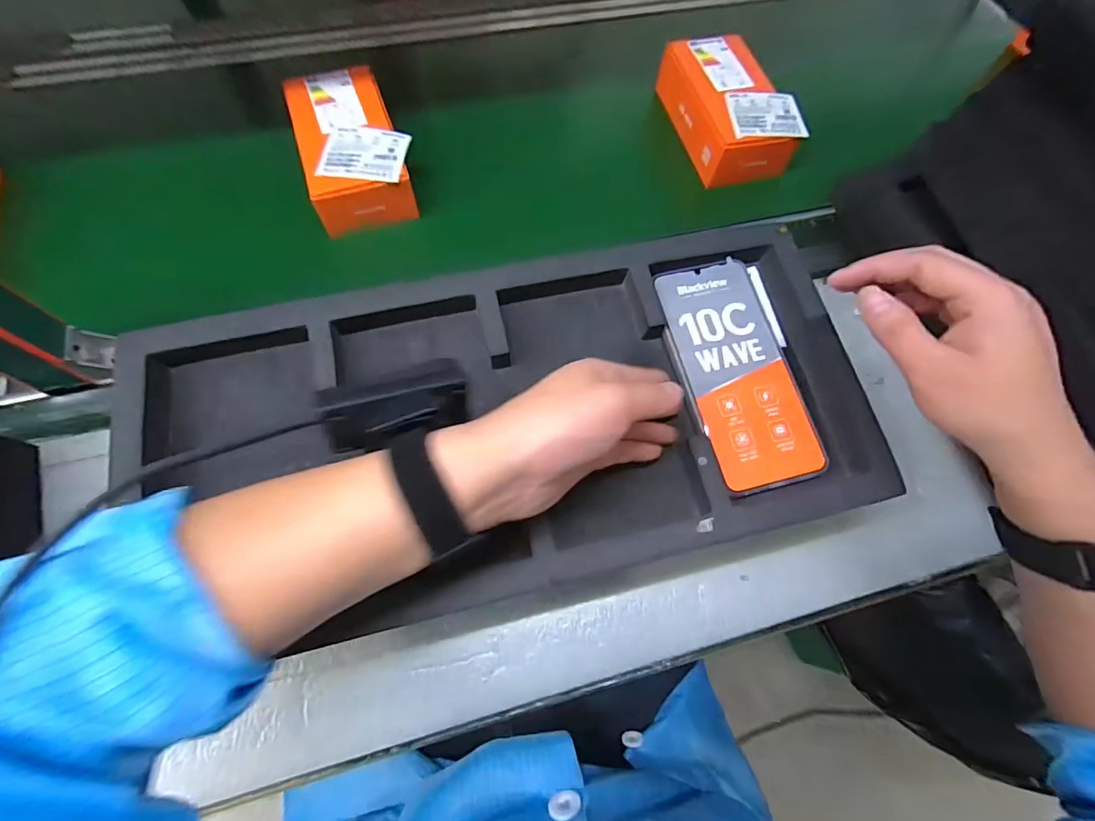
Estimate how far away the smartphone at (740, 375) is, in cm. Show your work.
Edges: (699, 266), (779, 486)
Real size across the line of sight ~ 16.9 cm
Apparent size = sqrt((779 - 699)**2 + (486 - 266)**2) = 234 px
Focal length ~ 470 px
Distance = focal length * real size / apparent size = 470 * 16.9 / 234 = 33.9 cm
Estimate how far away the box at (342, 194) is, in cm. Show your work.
Edges: (331, 71), (370, 228)
Real size across the line of sight ~ 17.9 cm
Apparent size = sqrt((370 - 331)**2 + (228 - 71)**2) = 162 px
Distance = focal length * real size / apparent size = 470 * 17.9 / 162 = 51.9 cm
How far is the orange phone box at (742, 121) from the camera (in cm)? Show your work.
Edges: (694, 39), (766, 179)
Real size across the line of sight ~ 19.5 cm
Apparent size = sqrt((766 - 694)**2 + (179 - 39)**2) = 157 px
Distance = focal length * real size / apparent size = 470 * 19.5 / 157 = 58.4 cm
